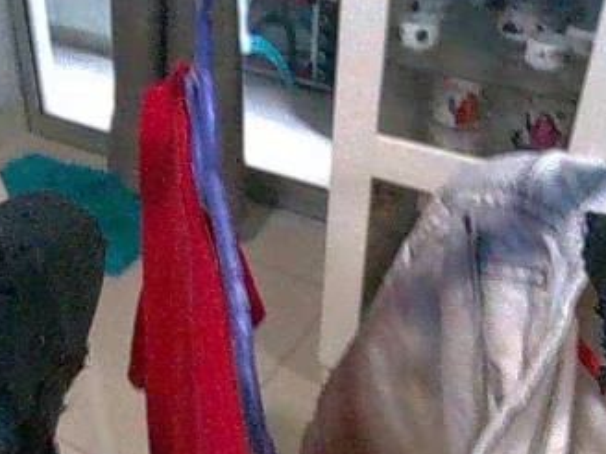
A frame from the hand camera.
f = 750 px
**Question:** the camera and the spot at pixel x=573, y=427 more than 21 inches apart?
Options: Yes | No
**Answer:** No

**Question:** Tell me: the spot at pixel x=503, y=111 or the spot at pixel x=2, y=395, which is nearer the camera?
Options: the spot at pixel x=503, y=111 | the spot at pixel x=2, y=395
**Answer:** the spot at pixel x=2, y=395

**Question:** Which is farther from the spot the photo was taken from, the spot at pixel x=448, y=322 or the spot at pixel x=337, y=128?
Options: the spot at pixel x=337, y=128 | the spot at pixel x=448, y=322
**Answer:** the spot at pixel x=337, y=128

